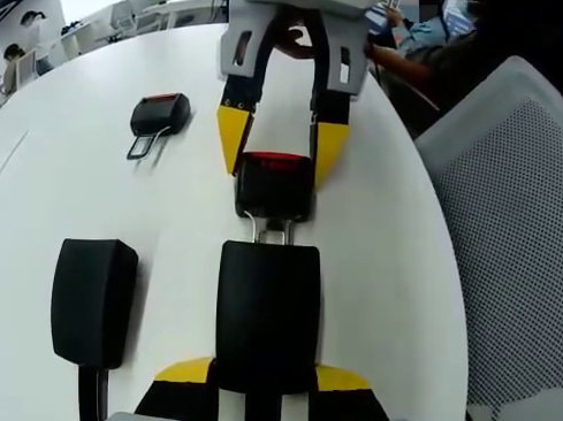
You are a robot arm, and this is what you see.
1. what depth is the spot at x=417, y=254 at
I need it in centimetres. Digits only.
16.7
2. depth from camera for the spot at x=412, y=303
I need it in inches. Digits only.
5.7
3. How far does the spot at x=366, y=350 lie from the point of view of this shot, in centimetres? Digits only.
12.5
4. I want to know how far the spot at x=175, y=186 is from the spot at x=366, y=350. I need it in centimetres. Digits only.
17.6
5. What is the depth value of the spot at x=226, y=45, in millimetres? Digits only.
135
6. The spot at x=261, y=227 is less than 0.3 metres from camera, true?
Yep.
